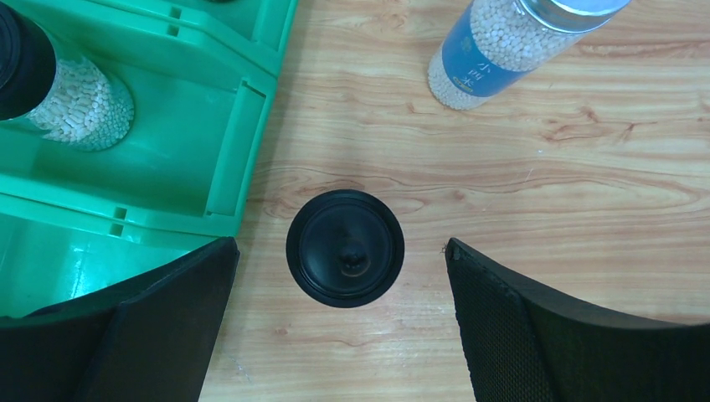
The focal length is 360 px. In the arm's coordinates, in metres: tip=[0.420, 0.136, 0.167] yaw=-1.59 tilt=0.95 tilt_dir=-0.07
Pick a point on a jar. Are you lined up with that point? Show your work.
Jar: pixel (65, 102)
Going straight down, the gripper lands at: (337, 245)
Offset right in the image ≈ -0.160 m
Offset up in the image ≈ 0.081 m
Image right, in the arm's axes = (cos(yaw), sin(yaw)) = (cos(-1.59), sin(-1.59)) = (-0.019, -1.000)
Image up, in the arm's axes = (-sin(yaw), cos(yaw)) = (1.000, -0.019)
Move = offset right · image right + offset up · image up = -0.160 · (-0.019, -1.000) + 0.081 · (1.000, -0.019) = (0.084, 0.158) m
New position = tip + move = (0.420, 0.136) + (0.084, 0.158) = (0.504, 0.294) m
Distance to move = √(0.084² + 0.158²) = 0.179 m
Lined up (within 0.02 m)? 0.179 ≥ 0.02, so no
